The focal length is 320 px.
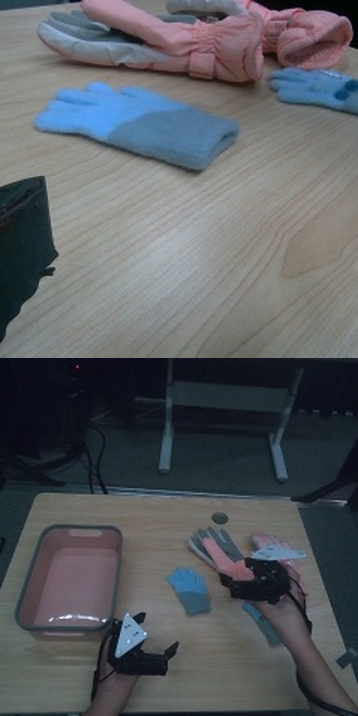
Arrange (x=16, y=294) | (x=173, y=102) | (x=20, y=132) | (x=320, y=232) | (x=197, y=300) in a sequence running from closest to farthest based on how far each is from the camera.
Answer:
(x=16, y=294) < (x=197, y=300) < (x=320, y=232) < (x=20, y=132) < (x=173, y=102)

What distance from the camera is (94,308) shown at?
0.421ft

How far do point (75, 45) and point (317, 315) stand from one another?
0.275 metres

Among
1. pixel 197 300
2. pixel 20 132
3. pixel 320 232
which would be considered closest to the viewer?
pixel 197 300

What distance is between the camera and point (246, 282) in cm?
14.3

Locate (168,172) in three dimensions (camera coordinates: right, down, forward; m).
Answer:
(-0.007, -0.004, 0.197)

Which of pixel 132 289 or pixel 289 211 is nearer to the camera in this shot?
pixel 132 289

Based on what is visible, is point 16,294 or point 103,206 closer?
point 16,294

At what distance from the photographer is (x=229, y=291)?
138 millimetres

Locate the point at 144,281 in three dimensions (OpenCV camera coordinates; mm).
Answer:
(-15, 44, 139)

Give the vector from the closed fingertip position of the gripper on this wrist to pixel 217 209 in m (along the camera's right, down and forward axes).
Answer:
(0.011, 0.009, 0.063)

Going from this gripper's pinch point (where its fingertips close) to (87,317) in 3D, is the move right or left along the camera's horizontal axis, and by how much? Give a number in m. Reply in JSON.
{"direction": "left", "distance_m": 0.045}

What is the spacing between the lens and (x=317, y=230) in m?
0.170

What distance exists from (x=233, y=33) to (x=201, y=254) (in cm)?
20.8

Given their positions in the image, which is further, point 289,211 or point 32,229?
point 289,211

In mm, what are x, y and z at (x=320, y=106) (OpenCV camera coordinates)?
(123, -63, 282)

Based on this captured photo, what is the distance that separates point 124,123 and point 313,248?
0.137m

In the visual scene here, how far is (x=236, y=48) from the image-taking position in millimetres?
265

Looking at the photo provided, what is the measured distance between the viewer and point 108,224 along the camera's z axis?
0.162 meters

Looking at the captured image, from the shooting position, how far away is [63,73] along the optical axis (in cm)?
29.1

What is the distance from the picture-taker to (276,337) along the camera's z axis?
125 mm

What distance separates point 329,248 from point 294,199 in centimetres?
3.6

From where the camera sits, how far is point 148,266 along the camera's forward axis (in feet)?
0.476

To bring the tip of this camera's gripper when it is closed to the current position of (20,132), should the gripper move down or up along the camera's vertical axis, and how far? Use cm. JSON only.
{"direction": "up", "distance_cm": 3.9}

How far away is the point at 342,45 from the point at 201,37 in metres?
0.186

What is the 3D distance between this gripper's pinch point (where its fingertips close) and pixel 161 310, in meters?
0.051

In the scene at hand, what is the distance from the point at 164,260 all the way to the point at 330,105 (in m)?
0.213
